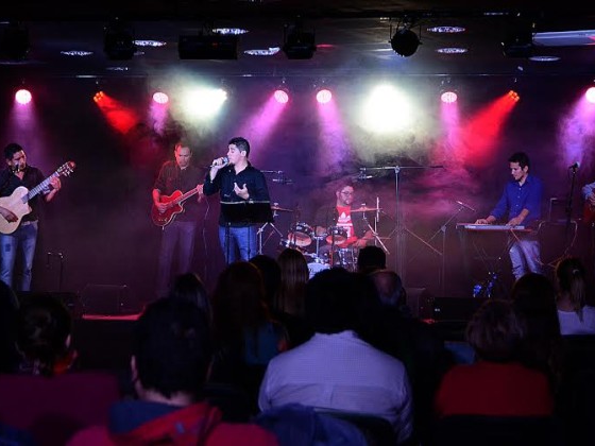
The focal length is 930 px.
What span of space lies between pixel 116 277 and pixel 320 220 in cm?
350

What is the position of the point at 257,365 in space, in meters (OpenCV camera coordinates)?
(-0.22, 0.80, 5.22)

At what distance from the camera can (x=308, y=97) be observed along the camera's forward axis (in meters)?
15.0

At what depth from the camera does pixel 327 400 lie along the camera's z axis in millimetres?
3936

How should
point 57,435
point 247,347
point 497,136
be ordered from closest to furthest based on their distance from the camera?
point 57,435
point 247,347
point 497,136

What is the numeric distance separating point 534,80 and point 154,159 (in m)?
6.21

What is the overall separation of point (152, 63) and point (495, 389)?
11.2 meters

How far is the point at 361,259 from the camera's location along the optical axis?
797 centimetres

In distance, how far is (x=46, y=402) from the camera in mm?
3515

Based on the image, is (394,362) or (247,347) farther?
(247,347)

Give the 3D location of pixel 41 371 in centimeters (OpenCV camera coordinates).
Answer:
(-108, 63, 393)

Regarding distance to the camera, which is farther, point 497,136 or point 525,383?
point 497,136

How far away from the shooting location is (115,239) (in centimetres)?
1520

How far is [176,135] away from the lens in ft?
49.6

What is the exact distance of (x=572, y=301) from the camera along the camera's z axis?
6.52m

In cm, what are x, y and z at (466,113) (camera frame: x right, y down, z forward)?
(269, -174, 1466)

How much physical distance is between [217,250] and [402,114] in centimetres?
370

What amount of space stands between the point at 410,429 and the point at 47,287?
11.5 metres

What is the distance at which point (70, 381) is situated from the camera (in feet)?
11.5

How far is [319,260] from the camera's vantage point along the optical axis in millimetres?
13669

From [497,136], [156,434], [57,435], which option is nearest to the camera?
[156,434]

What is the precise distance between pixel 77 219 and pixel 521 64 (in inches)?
293

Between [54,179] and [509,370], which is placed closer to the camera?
[509,370]
